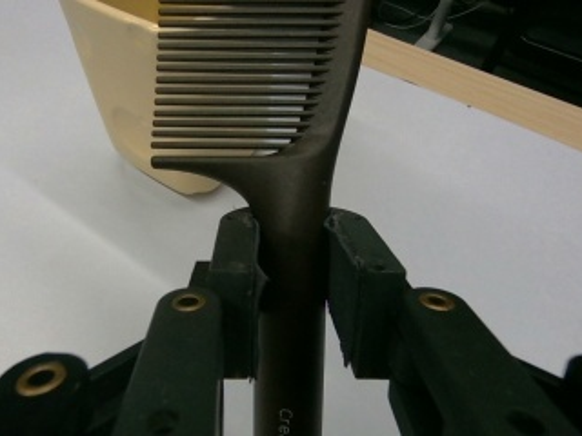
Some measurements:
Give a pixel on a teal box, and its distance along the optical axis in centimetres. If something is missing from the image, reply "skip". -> skip
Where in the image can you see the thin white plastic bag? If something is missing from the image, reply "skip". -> skip
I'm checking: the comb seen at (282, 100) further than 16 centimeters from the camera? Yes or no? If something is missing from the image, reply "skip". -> no
